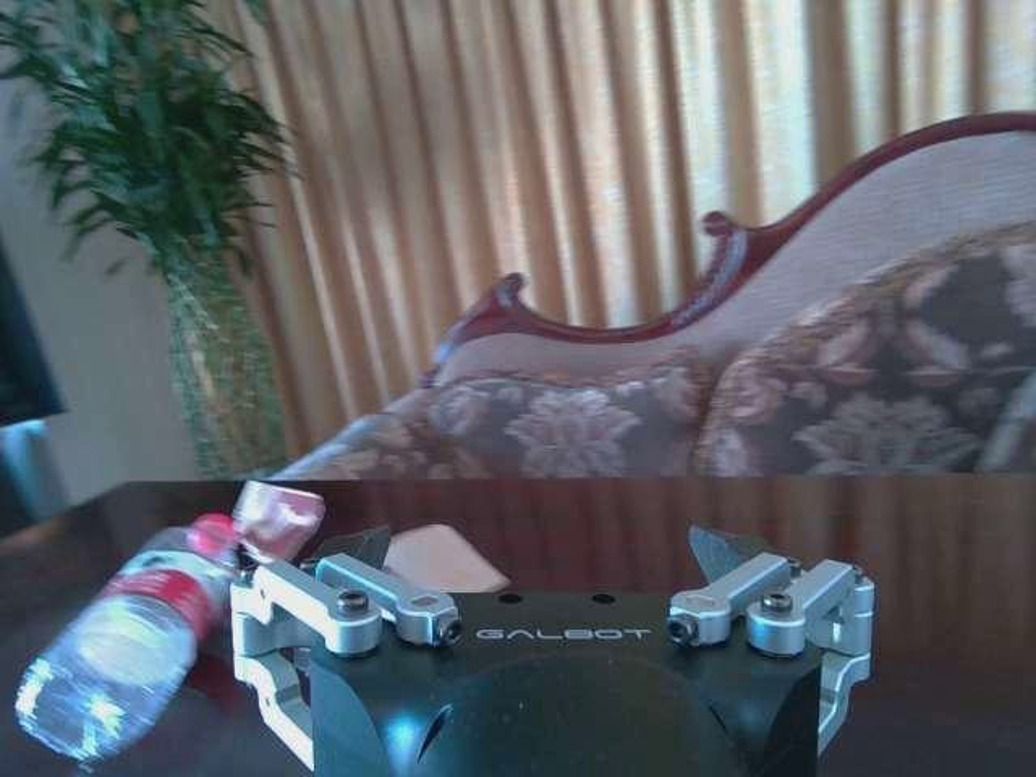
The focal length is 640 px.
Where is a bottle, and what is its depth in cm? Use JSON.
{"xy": [106, 679], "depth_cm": 32.0}
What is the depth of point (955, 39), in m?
1.712
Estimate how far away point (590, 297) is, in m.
2.275
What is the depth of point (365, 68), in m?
2.292
